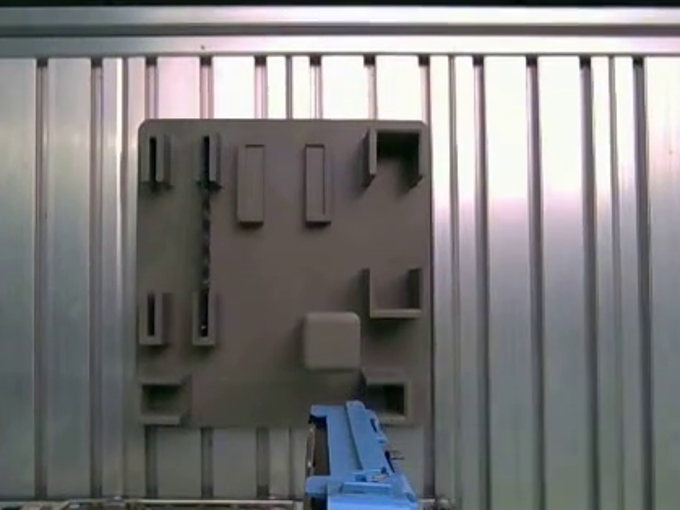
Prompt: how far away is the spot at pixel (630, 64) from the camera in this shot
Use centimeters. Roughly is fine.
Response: ~48cm

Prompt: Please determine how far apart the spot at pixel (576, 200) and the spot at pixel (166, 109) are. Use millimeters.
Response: ~304mm

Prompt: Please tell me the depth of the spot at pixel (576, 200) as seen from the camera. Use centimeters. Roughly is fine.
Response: ~47cm

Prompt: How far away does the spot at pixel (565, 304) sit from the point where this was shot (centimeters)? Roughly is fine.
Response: ~47cm

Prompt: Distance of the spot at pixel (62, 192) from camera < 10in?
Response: nope

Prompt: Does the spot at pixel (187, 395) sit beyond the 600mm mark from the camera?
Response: nope

